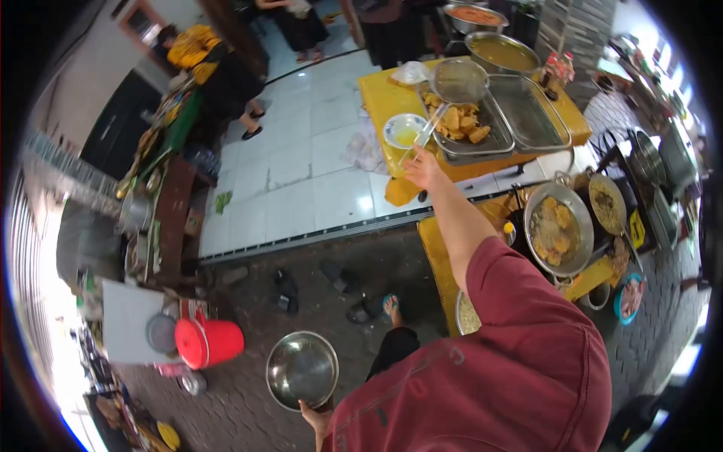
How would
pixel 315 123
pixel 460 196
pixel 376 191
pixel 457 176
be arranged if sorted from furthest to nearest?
pixel 315 123, pixel 376 191, pixel 457 176, pixel 460 196

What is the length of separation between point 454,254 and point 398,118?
0.555m

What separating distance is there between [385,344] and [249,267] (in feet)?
3.901

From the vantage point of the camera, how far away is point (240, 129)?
5.979 ft

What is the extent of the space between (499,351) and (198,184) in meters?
2.141

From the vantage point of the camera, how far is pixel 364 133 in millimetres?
1543

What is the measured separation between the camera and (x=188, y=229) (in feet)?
5.060

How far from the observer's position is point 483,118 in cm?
68.4

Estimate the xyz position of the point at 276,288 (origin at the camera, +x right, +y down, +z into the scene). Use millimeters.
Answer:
(-584, 395, 1413)

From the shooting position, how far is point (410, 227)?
1.388 m

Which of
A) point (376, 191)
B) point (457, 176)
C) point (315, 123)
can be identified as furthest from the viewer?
point (315, 123)

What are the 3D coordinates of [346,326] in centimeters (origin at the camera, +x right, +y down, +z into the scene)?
(-11.0, 57.8, 128.2)

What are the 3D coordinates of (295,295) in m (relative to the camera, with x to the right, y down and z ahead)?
(-0.442, 0.430, 1.392)

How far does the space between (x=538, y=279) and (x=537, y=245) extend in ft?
2.217

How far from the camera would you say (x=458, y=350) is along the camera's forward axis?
0.876 feet

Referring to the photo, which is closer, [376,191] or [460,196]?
[460,196]

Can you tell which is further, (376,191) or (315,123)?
(315,123)

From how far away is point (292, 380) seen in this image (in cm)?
56.7

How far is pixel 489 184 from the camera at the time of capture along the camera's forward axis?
1.263 meters

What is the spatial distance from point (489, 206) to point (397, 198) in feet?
1.701

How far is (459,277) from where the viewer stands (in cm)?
34.0

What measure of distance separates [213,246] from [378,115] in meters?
1.578

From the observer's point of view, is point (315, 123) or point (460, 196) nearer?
point (460, 196)
